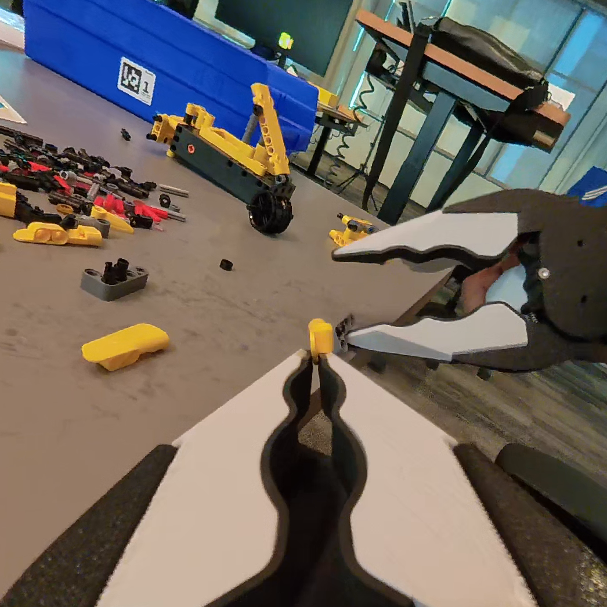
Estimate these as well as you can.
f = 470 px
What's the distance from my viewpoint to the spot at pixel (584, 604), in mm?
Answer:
About 57mm.
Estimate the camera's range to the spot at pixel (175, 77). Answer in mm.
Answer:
About 549mm.
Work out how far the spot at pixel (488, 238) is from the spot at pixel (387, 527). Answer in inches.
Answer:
About 8.9in.
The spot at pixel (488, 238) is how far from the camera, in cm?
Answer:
About 26.8cm.
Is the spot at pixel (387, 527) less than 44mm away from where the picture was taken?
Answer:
No.
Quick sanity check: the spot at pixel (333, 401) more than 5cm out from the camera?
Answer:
Yes.
